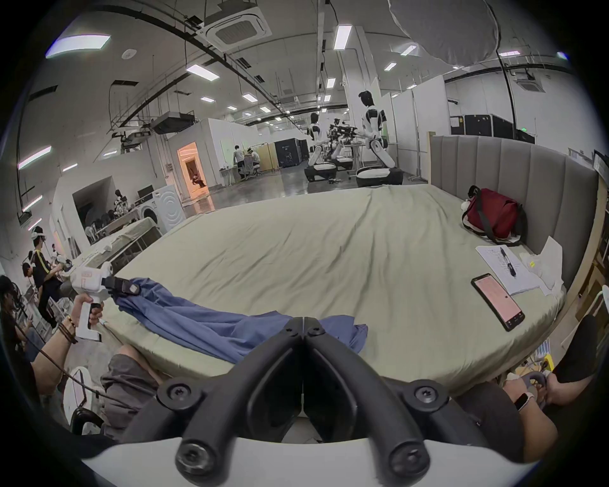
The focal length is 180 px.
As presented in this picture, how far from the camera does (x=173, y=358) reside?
0.864ft

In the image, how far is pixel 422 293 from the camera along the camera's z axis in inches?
12.76

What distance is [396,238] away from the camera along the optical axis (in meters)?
0.526

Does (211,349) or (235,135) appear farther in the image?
(235,135)

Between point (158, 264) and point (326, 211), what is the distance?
0.857 m

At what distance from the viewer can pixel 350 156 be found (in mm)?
4707

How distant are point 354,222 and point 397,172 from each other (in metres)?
2.148

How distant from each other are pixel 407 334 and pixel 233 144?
346.37 inches

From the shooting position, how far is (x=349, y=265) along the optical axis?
459 millimetres

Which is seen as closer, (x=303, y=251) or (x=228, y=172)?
(x=303, y=251)

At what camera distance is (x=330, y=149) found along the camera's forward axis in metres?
4.496

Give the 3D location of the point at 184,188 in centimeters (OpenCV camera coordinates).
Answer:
(-529.3, -245.3, 656.0)

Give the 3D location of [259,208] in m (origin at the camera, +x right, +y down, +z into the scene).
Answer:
(-0.285, -0.223, 1.098)

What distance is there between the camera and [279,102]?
6616 mm

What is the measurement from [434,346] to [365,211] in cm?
61.7

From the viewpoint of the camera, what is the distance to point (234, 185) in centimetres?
621.2

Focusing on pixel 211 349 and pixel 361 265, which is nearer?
pixel 211 349

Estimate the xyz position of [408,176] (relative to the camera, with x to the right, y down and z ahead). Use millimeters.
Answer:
(2102, -1368, 3086)

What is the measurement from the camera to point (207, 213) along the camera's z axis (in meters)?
1.323

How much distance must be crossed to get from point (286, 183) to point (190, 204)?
345.5 cm

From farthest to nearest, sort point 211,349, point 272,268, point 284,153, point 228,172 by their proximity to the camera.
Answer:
point 284,153
point 228,172
point 272,268
point 211,349

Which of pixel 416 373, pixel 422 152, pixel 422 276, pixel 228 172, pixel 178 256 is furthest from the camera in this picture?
pixel 228 172

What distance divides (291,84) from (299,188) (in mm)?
6691
